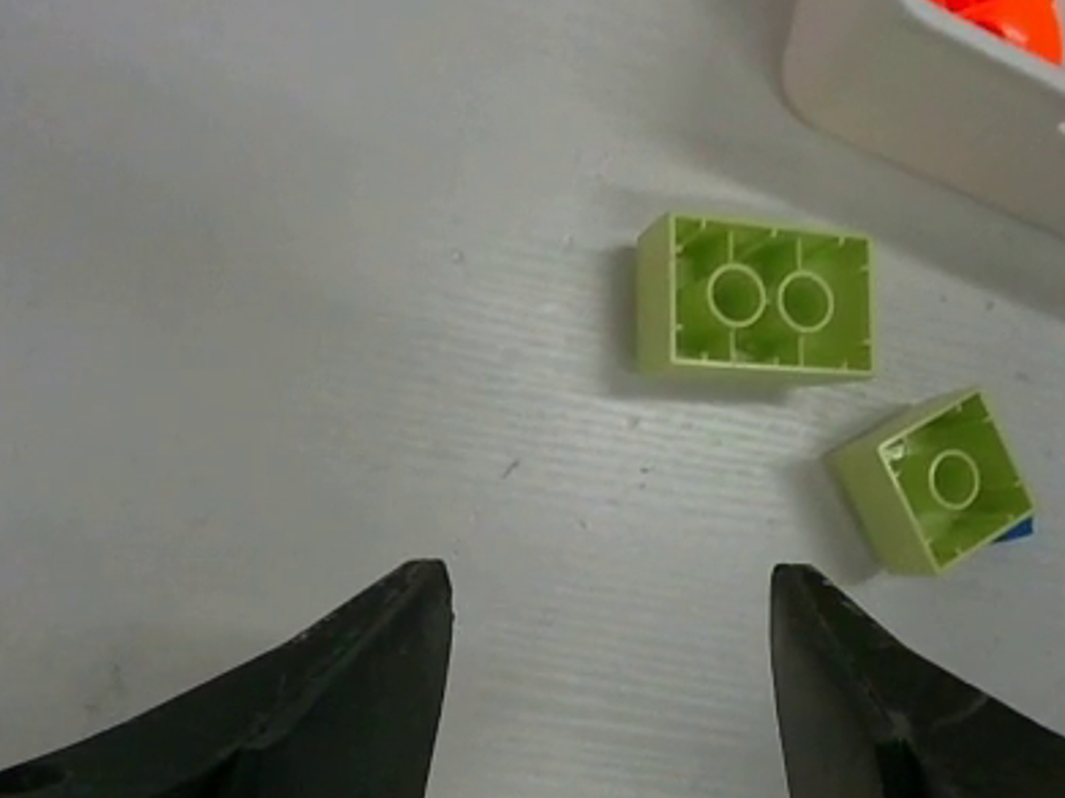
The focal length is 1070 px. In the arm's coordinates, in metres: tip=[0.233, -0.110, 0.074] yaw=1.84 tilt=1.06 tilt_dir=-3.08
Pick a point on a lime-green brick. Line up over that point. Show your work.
Lime-green brick: at (742, 298)
Spot straight below the gripper: (513, 595)
Error right in the image ≈ 0.043 m
Error up in the image ≈ 0.061 m
Image right, in the arm's axes = (cos(yaw), sin(yaw)) = (cos(1.84), sin(1.84)) = (-0.266, 0.964)
Image up, in the arm's axes = (-sin(yaw), cos(yaw)) = (-0.964, -0.266)
Move = error right × image right + error up × image up = 0.043 × (-0.266, 0.964) + 0.061 × (-0.964, -0.266) = (-0.070, 0.025) m
Target = tip + move = (0.233, -0.110) + (-0.070, 0.025) = (0.163, -0.085) m
Distance to move = √((-0.070)² + 0.025²) = 0.074 m
Lined up to begin with (within 0.02 m)? 0.074 ≥ 0.02, so no
